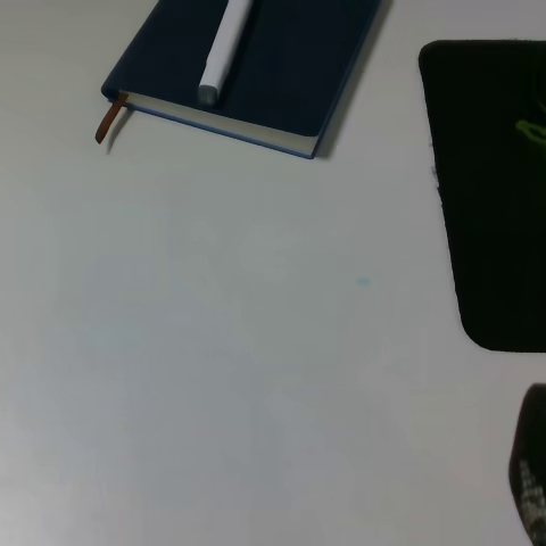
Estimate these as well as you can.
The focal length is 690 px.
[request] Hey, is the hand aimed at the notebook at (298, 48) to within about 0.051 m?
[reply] No
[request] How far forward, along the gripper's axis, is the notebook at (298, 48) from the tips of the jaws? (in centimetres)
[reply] 41 cm
